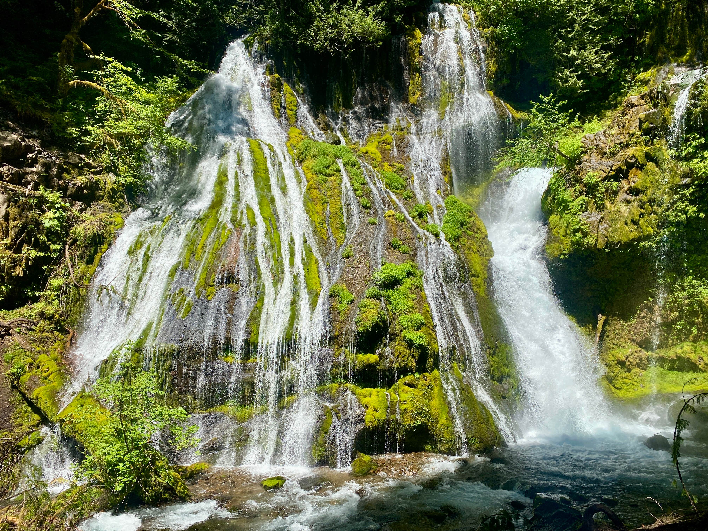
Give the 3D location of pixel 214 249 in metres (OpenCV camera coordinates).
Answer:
(-4.12, -0.48, 11.29)

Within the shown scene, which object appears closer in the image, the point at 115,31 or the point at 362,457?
the point at 362,457

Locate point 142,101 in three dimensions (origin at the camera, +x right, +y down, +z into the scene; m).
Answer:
(-7.99, -6.22, 14.45)

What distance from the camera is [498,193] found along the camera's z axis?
17.5 m

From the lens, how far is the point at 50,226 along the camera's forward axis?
10.7 metres

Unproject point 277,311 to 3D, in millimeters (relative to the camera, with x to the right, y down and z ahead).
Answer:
(-2076, 1247, 10359)

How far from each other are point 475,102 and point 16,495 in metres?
19.9

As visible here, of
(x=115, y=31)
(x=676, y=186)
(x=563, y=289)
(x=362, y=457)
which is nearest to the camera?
(x=362, y=457)

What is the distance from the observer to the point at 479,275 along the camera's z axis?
42.5 ft

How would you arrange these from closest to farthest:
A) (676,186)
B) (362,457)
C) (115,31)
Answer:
(362,457) < (676,186) < (115,31)

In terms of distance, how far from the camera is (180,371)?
30.9 ft

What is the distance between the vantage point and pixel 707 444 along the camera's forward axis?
9320 mm

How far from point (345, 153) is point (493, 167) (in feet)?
23.8

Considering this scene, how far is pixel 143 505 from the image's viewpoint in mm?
7105

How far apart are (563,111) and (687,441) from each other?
13363mm

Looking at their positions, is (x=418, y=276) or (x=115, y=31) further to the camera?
(x=115, y=31)

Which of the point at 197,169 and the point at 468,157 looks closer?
the point at 197,169

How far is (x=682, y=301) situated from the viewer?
1109 centimetres

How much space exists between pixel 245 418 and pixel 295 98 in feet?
48.4

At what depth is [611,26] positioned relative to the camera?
15102 mm

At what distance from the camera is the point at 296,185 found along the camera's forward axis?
14141 mm

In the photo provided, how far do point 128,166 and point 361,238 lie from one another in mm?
8505

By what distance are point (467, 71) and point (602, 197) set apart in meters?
10.2
